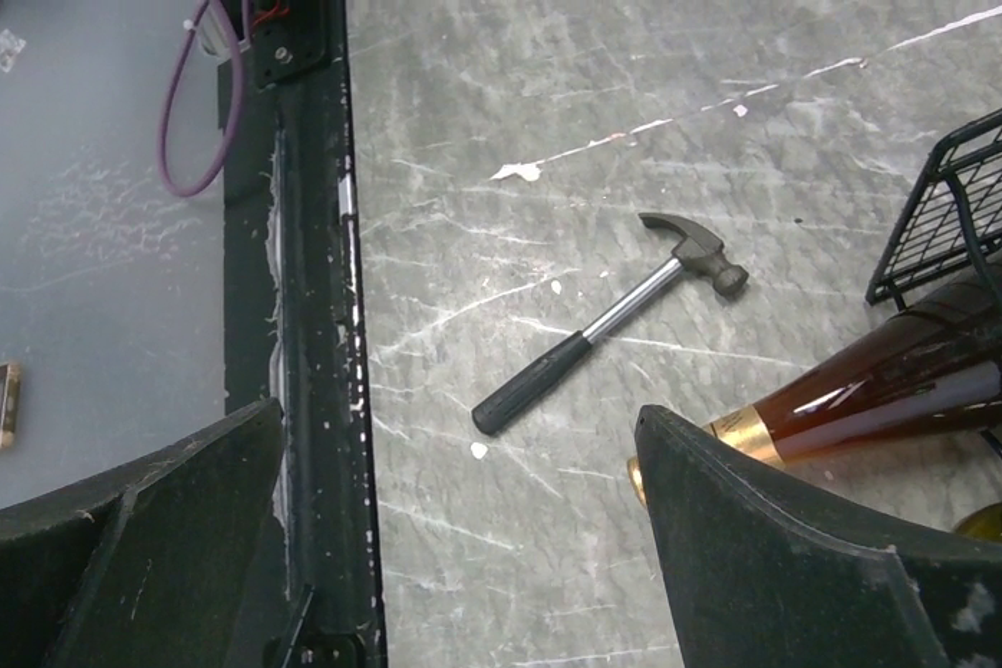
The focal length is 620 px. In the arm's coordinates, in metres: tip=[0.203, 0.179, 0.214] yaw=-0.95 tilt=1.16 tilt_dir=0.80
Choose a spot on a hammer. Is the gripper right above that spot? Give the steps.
Hammer: pixel (698, 254)
Where the gripper would land: (623, 466)
Error right in the image ≈ 0.050 m
Error up in the image ≈ 0.106 m
Image right, in the arm's axes = (cos(yaw), sin(yaw)) = (cos(-0.95), sin(-0.95)) = (0.582, -0.813)
Image up, in the arm's axes = (-sin(yaw), cos(yaw)) = (0.813, 0.582)
Move = error right × image right + error up × image up = 0.050 × (0.582, -0.813) + 0.106 × (0.813, 0.582) = (0.115, 0.021) m
New position = tip + move = (0.203, 0.179) + (0.115, 0.021) = (0.318, 0.200) m
Length of the move = √(0.115² + 0.021²) = 0.117 m
Lined up (within 0.02 m)? 0.117 ≥ 0.02, so no
